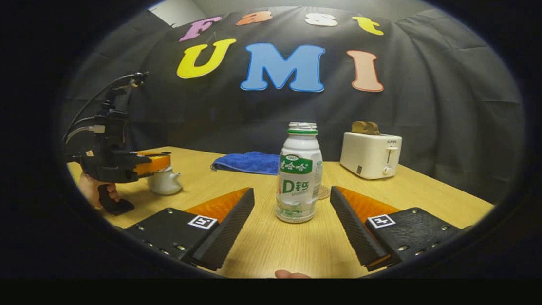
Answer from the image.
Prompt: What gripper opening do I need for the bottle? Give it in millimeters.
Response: about 59 mm

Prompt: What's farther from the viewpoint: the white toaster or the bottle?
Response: the white toaster

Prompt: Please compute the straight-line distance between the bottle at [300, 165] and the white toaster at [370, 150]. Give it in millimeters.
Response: about 295 mm

